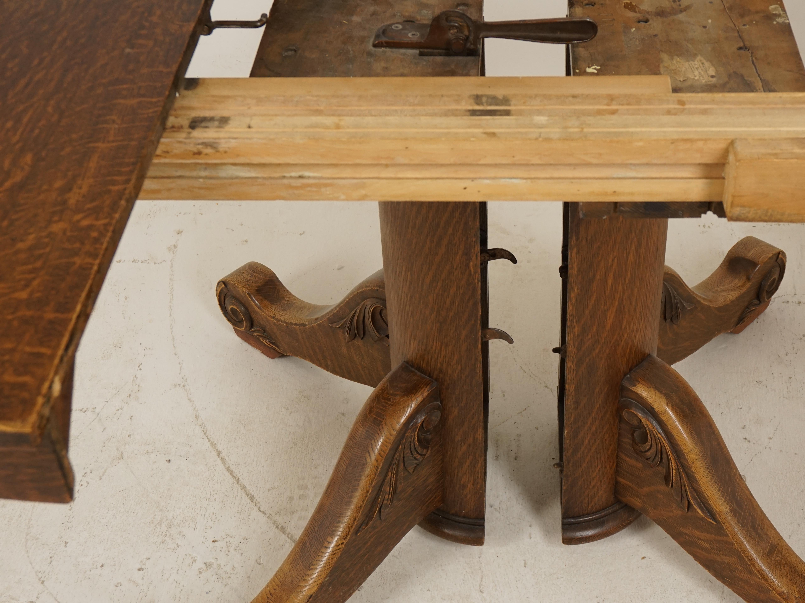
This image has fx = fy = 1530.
<question>As seen in the photo, which lies farther from the camera: the dark metal lever at (x=473, y=31) or the carved scroll detail at (x=406, y=458)?</question>
<answer>the carved scroll detail</answer>
<question>As seen in the photo, which lies farther from the camera: the scrolled leg foot at (x=310, y=324) or the spot at pixel (x=402, y=9)?</question>
<answer>the scrolled leg foot at (x=310, y=324)</answer>
<question>As seen in the photo, which lies farther from the camera: the spot at pixel (x=630, y=440) or the spot at pixel (x=201, y=278)?</question>
<answer>the spot at pixel (x=201, y=278)</answer>
<question>the camera and the spot at pixel (x=256, y=142) less than 3 m apart? Reply YES or NO.</question>
<answer>YES</answer>
<question>Quick check: how far is the carved scroll detail at (x=406, y=458) from the dark metal lever at (x=473, y=31)?</question>
<answer>0.54 m</answer>
